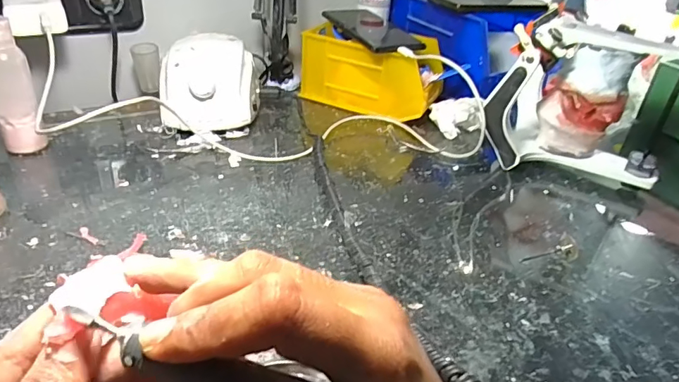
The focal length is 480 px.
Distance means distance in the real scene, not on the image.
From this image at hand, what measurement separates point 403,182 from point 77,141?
1.119 feet

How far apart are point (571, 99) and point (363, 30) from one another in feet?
1.128

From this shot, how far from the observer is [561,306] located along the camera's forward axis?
1.200 ft

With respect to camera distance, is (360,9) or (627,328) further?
(360,9)

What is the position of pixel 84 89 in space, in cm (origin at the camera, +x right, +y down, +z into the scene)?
(-30.9, -12.3, 58.8)

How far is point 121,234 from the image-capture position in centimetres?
38.8

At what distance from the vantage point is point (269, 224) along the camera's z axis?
1.368 ft

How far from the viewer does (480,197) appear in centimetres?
49.5

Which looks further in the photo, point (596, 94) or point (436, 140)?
point (436, 140)

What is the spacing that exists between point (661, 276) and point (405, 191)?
0.229 m

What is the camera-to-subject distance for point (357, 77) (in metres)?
0.606

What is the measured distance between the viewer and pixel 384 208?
0.455 metres

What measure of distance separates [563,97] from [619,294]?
0.217m

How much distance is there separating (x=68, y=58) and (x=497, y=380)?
1.854 ft

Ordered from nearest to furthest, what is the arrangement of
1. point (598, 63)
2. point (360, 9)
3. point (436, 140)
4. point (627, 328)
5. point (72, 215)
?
point (627, 328), point (72, 215), point (598, 63), point (436, 140), point (360, 9)

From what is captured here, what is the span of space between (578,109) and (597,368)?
0.284 meters

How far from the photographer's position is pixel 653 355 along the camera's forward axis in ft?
1.087

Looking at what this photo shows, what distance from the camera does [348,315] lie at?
150 millimetres

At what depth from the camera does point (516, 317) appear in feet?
1.148

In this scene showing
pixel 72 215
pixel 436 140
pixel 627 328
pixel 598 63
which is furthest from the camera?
pixel 436 140

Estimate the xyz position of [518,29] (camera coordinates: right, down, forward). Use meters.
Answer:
(0.171, -0.154, 0.463)

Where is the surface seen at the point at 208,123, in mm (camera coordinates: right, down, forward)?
(-142, -73, 526)

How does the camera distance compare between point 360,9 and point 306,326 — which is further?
point 360,9
